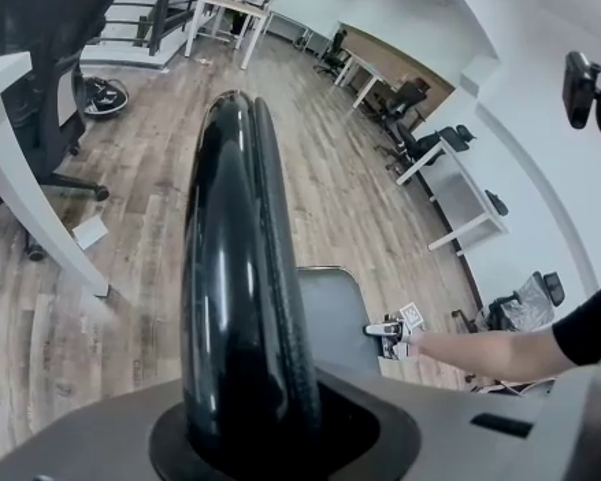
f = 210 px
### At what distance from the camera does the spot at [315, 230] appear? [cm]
About 127.2cm

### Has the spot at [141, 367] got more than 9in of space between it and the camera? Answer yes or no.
Yes

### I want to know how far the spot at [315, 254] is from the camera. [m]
About 1.172m

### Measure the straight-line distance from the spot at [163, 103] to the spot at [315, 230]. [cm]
About 147.6cm

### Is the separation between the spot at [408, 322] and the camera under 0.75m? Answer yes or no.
Yes

